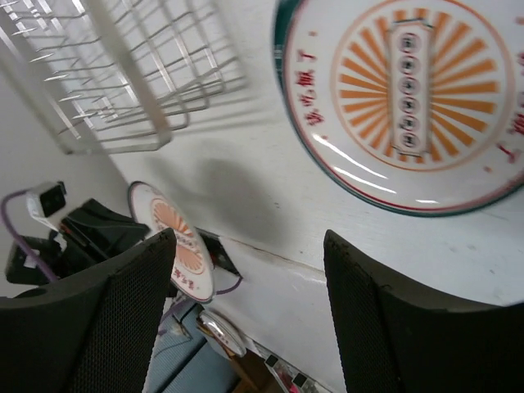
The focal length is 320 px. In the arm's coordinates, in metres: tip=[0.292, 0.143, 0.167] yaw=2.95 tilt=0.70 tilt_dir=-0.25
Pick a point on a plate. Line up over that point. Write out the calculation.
Plate: at (151, 209)
Going straight down, the gripper lands at: (386, 109)
Gap right in the image ≈ -0.221 m
Gap up in the image ≈ -0.197 m
Image right, in the arm's axes = (cos(yaw), sin(yaw)) = (cos(2.95), sin(2.95)) = (-0.982, 0.190)
Image up, in the arm's axes = (-sin(yaw), cos(yaw)) = (-0.190, -0.982)
Move = gap right × image right + gap up × image up = -0.221 × (-0.982, 0.190) + (-0.197) × (-0.190, -0.982) = (0.254, 0.151) m
Goal = tip + move = (0.292, 0.143) + (0.254, 0.151) = (0.546, 0.294) m
Length of the move = √(0.254² + 0.151²) = 0.295 m
Lined up already (within 0.02 m)? 0.295 ≥ 0.02, so no
